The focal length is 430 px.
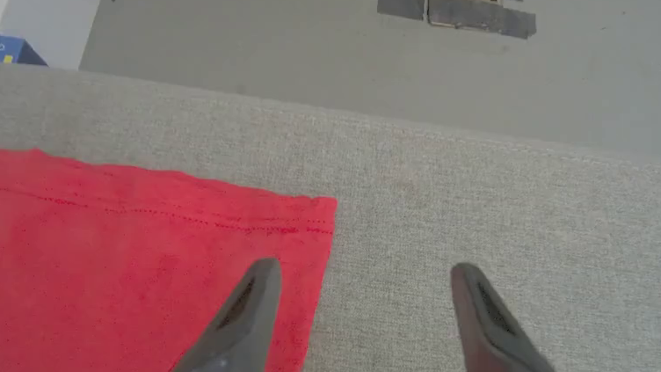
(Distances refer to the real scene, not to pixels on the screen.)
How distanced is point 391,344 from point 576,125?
581 millimetres

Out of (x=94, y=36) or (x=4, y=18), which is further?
(x=94, y=36)

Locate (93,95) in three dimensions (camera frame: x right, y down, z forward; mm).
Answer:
(-116, -44, 222)

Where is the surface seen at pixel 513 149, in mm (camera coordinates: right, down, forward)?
(99, -20, 233)

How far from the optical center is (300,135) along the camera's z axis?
0.22m

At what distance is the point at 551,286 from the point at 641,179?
8.8 cm

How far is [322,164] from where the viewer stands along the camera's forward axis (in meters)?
0.22

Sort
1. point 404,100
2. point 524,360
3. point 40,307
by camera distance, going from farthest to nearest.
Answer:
1. point 404,100
2. point 40,307
3. point 524,360

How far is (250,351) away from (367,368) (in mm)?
114

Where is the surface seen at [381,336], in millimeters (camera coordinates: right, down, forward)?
(22, 66, 185)

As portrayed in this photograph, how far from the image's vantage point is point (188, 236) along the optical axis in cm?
19.3

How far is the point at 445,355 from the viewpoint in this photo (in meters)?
0.18

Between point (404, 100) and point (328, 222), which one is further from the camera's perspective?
point (404, 100)

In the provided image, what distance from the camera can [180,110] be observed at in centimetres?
22.2

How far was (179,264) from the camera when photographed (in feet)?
0.61

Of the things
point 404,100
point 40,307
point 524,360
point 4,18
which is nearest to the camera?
point 524,360

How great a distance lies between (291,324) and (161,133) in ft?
0.37

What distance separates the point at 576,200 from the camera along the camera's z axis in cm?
22.2

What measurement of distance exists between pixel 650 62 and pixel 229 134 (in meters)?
0.74

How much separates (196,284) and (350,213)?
0.08 m

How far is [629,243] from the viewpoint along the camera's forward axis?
21.5 cm

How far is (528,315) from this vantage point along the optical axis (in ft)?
0.64

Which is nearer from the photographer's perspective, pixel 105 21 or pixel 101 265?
pixel 101 265
